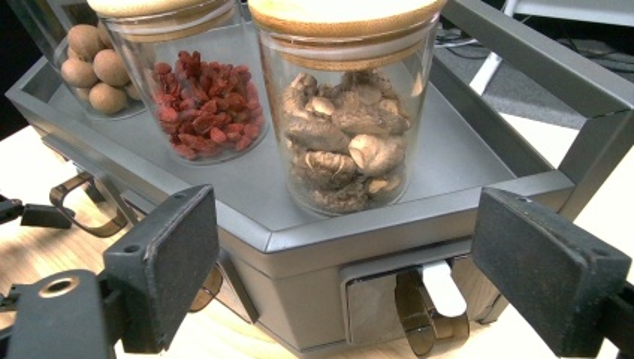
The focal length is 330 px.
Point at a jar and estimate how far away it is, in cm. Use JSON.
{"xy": [183, 41], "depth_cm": 13.9}
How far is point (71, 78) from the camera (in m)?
0.213
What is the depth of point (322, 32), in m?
0.090
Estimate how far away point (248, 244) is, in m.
0.122
